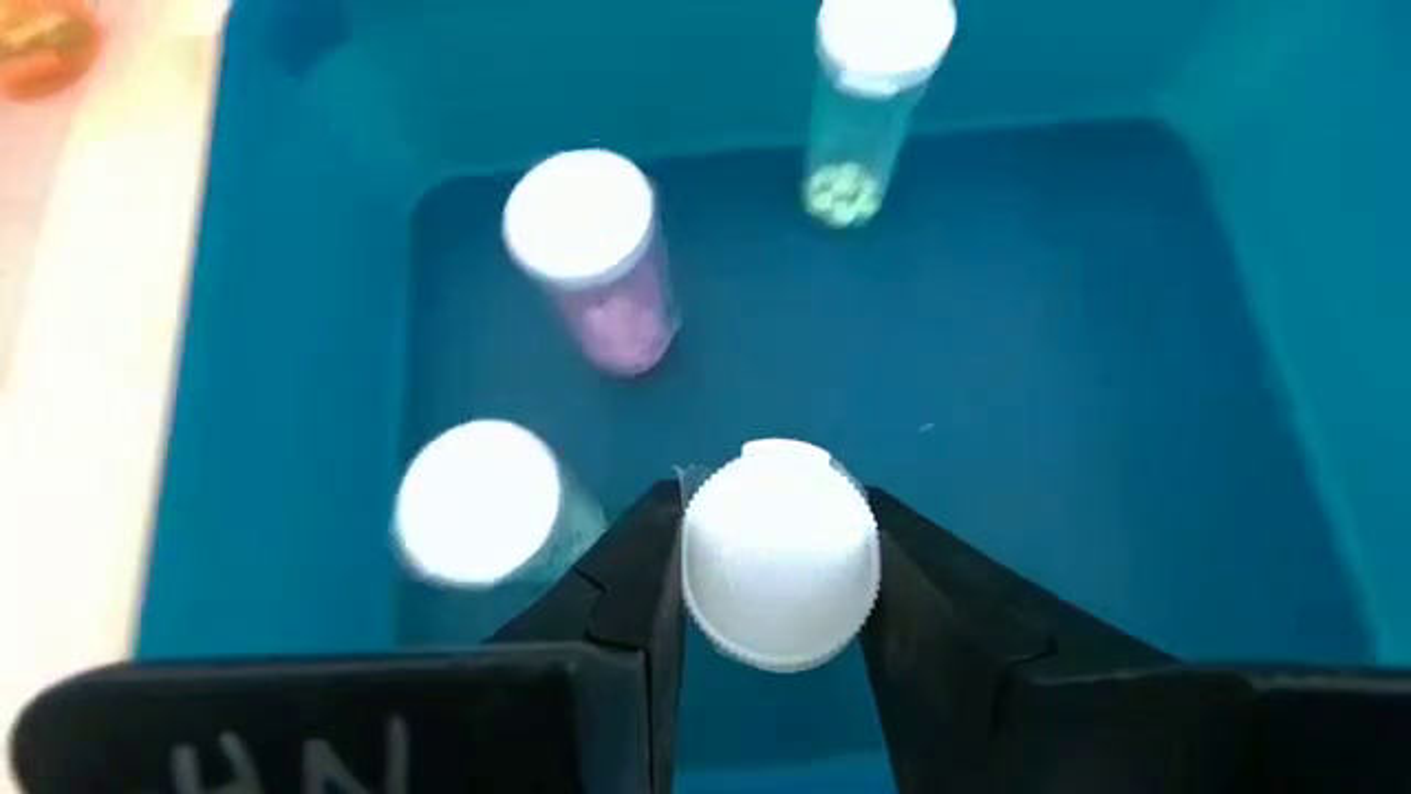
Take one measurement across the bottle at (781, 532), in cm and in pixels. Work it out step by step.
Actual size ≈ 2.9 cm
Edges: (781, 440), (781, 671)
Apparent size = 671 − 440 = 231 px
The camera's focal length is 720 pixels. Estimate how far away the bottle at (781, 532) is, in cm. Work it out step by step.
Depth = focal length × actual size ÷ apparent size = 720 × 2.9 ÷ 231 = 9.0 cm
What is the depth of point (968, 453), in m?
0.179
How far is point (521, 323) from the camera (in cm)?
19.3
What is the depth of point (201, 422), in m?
0.121
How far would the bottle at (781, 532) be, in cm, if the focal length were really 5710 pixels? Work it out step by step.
Depth = focal length × actual size ÷ apparent size = 5710 × 2.9 ÷ 231 = 71.7 cm
